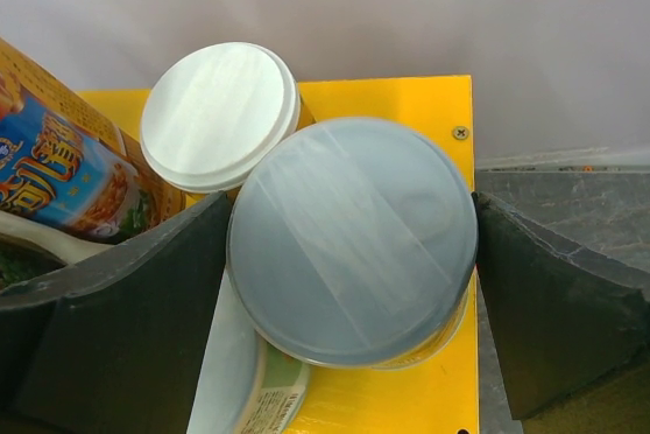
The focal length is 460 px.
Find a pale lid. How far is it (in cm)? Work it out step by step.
Position in the image: (223, 106)
Edges: (158, 174), (275, 55)
Size in the image = sqrt((275 - 158)**2 + (174 - 55)**2) = 167 px
Actual size ~ 6.5 cm
Depth = focal length * actual size / size in the image = 460 * 6.5 / 167 = 17.9 cm
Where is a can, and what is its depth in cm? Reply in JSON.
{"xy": [63, 168], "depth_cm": 16.6}
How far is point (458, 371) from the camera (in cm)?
18.7
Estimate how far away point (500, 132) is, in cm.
52.4
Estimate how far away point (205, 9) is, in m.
0.369
